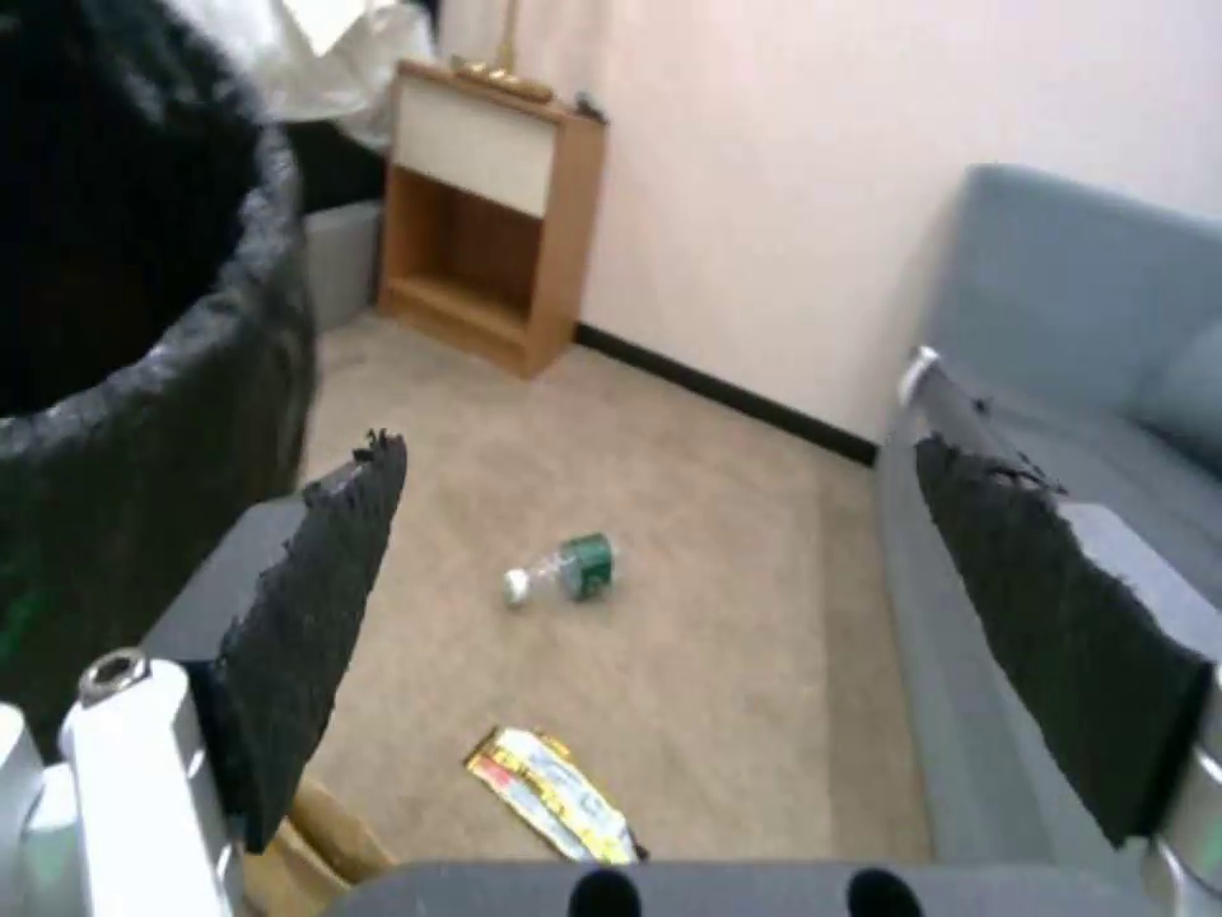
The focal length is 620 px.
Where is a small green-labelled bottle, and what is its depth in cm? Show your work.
Location: (568, 571)
Edge pixels: (506, 583), (613, 561)
Apparent size = √((613 - 506)² + (583 - 561)²) = 109 px
Physical size ≈ 15.2 cm
Distance from the camera = focal length · physical size / apparent size = 620 · 15.2 / 109 = 86.5 cm
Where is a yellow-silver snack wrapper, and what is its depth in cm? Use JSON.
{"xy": [550, 792], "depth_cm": 61.7}
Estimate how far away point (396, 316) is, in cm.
149.6
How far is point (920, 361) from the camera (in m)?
1.162
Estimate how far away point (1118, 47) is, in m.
1.251
